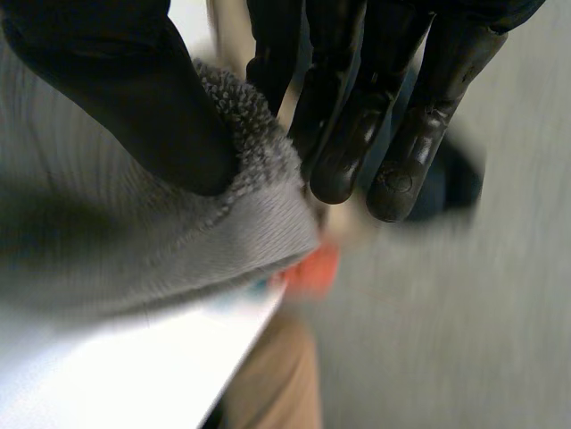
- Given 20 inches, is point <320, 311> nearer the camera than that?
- Nope.
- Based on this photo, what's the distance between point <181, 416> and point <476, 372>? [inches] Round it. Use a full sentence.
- Point <181, 416> and point <476, 372> sit about 26 inches from each other.
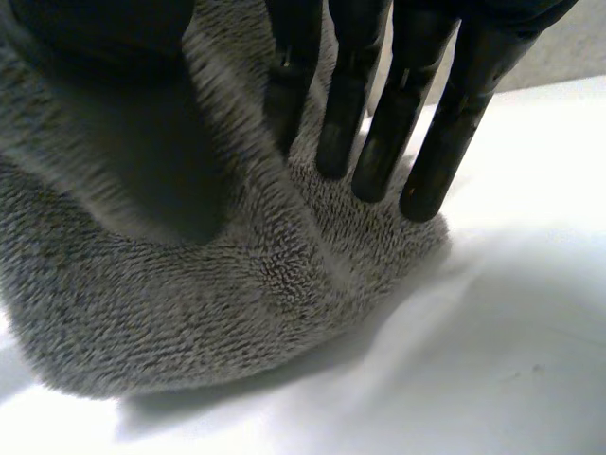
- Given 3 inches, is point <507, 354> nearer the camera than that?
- Nope.
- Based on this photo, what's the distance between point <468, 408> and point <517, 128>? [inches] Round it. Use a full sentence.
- Point <468, 408> and point <517, 128> sit about 13 inches from each other.
